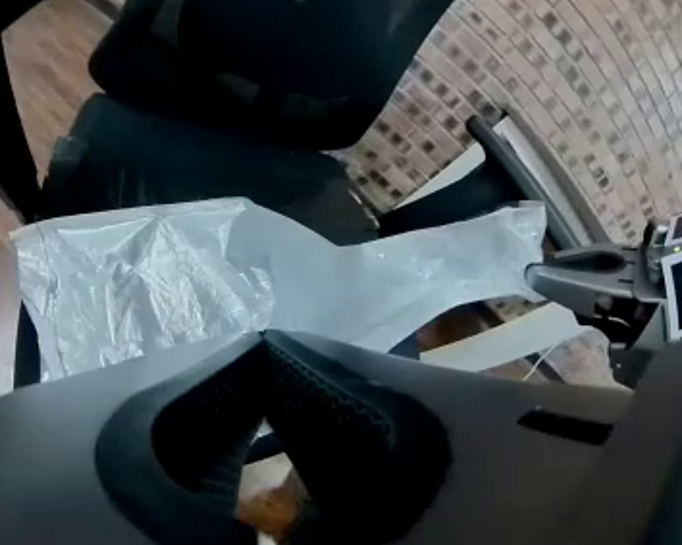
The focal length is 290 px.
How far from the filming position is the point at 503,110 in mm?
877

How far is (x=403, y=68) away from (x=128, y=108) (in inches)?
17.24

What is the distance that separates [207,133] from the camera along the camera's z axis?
354 millimetres

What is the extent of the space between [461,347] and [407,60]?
54.9 centimetres

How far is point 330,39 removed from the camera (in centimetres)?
32.2

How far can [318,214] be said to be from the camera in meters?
0.437

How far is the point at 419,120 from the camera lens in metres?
0.960

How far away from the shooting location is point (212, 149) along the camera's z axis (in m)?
0.351

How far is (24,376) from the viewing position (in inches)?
5.61

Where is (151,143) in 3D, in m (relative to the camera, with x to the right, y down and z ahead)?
(-0.231, -0.149, 0.280)

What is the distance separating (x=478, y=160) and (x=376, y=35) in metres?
0.762

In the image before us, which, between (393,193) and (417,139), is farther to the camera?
(393,193)

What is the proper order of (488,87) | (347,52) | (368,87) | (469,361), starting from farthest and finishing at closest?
(488,87)
(469,361)
(368,87)
(347,52)

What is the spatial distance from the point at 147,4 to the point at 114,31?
0.175 feet

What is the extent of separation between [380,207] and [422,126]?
40.9cm

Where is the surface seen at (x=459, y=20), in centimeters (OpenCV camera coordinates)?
(42.4, -73.6, 68.4)

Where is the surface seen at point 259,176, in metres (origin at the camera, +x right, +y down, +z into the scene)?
(-0.115, -0.136, 0.389)

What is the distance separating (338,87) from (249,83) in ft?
0.478

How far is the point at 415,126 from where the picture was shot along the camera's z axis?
981 millimetres

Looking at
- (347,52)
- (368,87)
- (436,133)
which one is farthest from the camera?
(436,133)

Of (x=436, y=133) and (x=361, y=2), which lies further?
(x=436, y=133)

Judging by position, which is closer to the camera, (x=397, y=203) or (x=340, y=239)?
(x=340, y=239)

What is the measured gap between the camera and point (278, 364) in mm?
101
